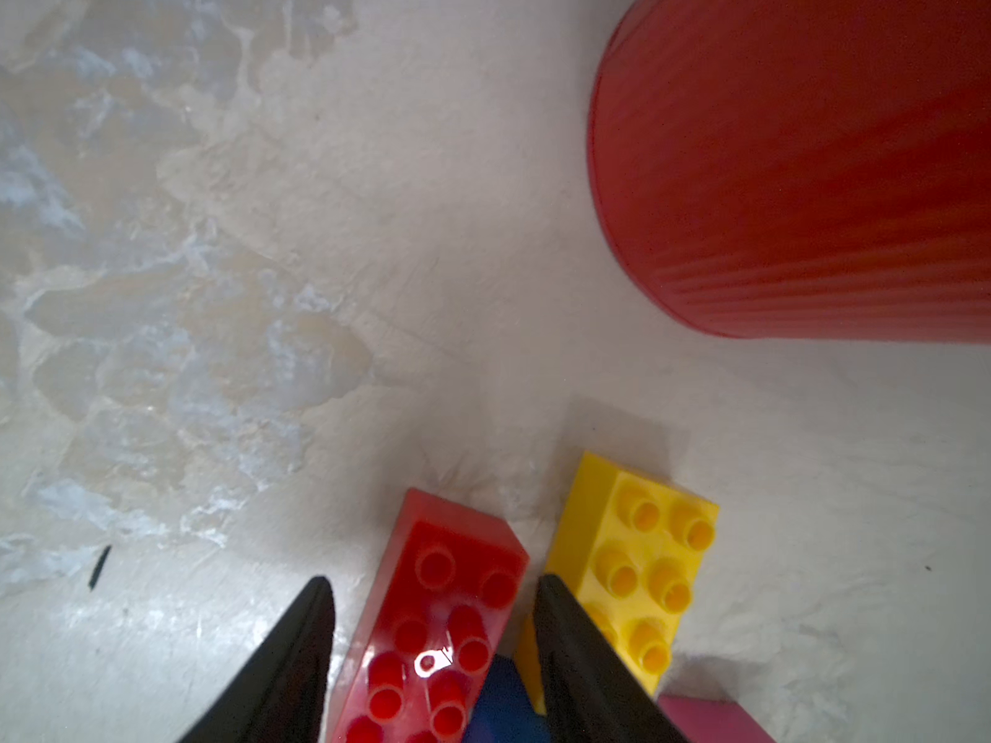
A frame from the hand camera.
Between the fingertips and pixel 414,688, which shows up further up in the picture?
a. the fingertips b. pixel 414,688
a.
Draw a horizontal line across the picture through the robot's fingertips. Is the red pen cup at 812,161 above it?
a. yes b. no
a.
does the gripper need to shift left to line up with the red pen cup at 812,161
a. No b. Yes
a.
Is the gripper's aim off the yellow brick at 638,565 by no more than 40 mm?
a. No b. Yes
a.
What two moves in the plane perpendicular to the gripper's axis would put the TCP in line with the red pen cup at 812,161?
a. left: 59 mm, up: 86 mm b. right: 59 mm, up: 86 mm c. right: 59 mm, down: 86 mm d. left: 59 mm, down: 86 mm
b.
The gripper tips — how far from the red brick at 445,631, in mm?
12 mm
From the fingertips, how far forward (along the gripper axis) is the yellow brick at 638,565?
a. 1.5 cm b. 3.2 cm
a.
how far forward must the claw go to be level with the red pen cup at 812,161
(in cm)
1.0 cm
